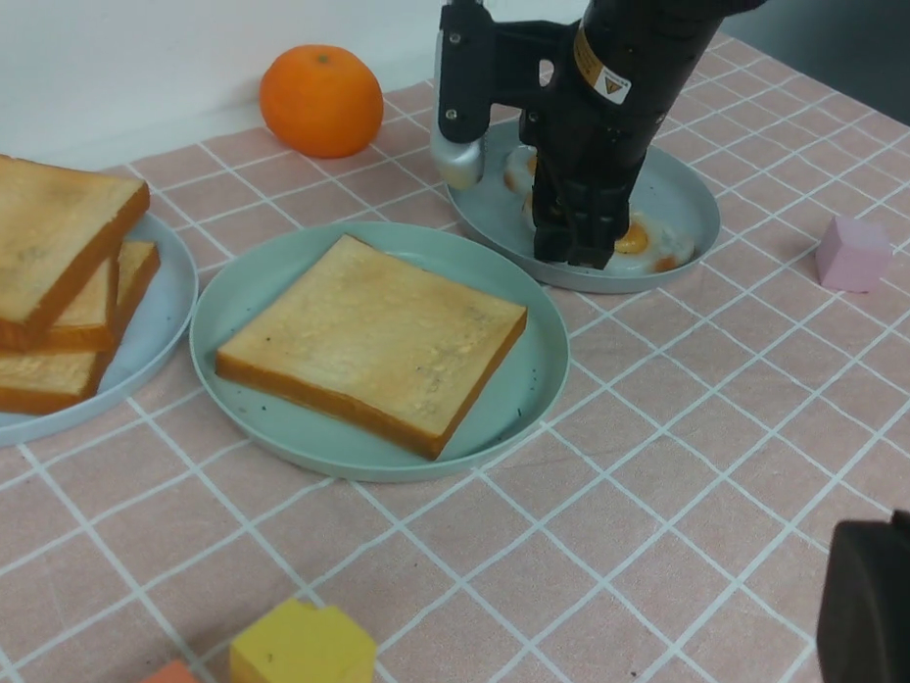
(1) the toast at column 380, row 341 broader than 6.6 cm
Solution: Yes.
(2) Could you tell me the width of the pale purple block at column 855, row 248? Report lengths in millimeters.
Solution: 45 mm.
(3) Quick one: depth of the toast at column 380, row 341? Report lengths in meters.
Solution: 0.441 m.
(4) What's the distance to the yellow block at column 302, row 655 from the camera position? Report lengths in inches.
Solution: 11.8 in.
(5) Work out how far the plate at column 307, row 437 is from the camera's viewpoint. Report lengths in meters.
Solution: 0.406 m.
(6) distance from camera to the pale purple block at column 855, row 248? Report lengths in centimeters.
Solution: 56.7 cm.
